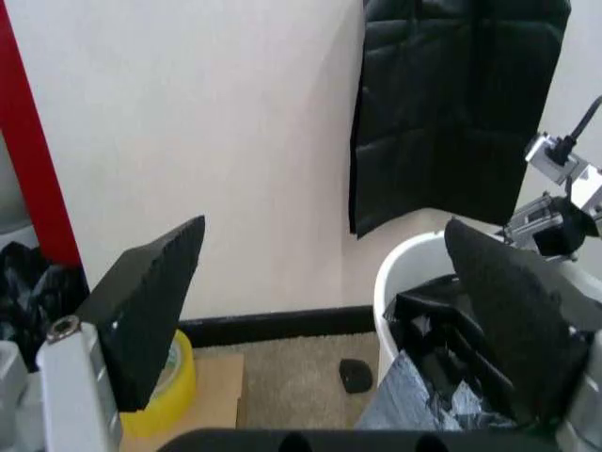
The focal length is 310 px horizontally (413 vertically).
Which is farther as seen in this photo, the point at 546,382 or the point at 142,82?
the point at 142,82

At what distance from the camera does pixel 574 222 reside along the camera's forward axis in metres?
0.323

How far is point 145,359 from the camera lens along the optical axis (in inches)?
3.21

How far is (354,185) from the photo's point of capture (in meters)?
0.462

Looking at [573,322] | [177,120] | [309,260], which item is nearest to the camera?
[573,322]

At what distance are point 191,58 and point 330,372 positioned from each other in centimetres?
46.9

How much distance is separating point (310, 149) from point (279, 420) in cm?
34.4

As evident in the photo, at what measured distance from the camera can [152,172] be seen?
0.484 m

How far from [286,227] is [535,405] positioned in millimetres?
477

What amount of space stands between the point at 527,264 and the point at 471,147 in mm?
465

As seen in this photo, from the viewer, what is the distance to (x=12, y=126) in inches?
22.24

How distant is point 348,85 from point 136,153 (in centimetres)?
34.0

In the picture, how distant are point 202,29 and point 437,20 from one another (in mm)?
331

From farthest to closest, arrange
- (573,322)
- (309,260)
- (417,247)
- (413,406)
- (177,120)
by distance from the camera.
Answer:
(309,260) > (177,120) > (417,247) > (413,406) > (573,322)

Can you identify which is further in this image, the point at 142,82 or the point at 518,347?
the point at 142,82

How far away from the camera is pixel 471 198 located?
1.700 feet

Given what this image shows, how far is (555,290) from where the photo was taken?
8.1cm

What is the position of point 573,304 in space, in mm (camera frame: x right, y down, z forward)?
(68, 15, 77)

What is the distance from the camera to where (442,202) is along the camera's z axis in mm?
541

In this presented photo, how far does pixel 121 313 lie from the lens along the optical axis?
0.239ft

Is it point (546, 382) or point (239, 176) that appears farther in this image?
point (239, 176)

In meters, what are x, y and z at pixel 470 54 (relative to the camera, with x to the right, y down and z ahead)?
(0.253, -0.194, 0.453)

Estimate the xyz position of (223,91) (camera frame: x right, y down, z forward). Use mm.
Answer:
(-117, -152, 454)
